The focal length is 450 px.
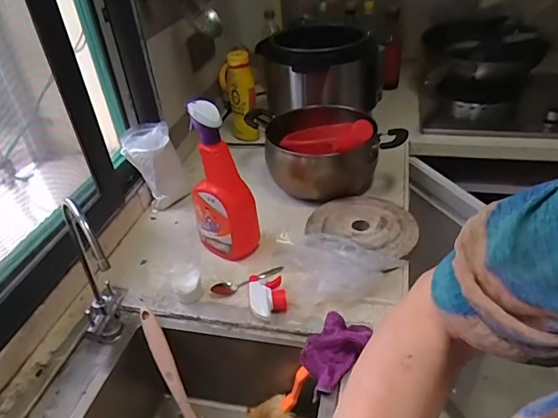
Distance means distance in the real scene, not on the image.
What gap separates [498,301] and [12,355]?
669mm

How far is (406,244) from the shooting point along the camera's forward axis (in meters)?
0.808

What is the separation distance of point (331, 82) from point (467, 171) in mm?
463

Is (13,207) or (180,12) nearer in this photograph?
(180,12)

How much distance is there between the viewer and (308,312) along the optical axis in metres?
0.724

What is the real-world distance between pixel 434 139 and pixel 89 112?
0.907 m

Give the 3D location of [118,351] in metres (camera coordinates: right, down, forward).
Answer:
(-0.250, 0.222, 0.699)

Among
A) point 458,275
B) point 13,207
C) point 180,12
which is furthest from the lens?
point 13,207

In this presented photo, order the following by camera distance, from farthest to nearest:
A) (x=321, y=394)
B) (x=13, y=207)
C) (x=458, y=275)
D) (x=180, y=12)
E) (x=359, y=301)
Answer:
(x=13, y=207) > (x=180, y=12) > (x=359, y=301) > (x=321, y=394) > (x=458, y=275)

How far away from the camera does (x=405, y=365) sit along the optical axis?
0.312 metres

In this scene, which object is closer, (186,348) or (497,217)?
(497,217)

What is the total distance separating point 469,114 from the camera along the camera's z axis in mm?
1395

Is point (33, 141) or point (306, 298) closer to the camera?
point (306, 298)

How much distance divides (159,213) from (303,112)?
43.2 cm

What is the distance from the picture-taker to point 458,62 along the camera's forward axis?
1.337 meters

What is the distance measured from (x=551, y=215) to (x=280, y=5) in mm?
1547

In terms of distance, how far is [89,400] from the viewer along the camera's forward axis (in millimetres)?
622

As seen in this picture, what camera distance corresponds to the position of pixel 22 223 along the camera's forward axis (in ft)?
3.835

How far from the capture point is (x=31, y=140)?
1.159 metres

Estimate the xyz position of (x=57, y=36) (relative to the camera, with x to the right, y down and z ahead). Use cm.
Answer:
(-35.0, -27.2, 70.9)

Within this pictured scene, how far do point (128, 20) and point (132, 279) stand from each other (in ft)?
1.753

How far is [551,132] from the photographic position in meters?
1.166

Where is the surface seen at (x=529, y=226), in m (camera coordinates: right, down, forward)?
(0.151, 0.010, 0.271)
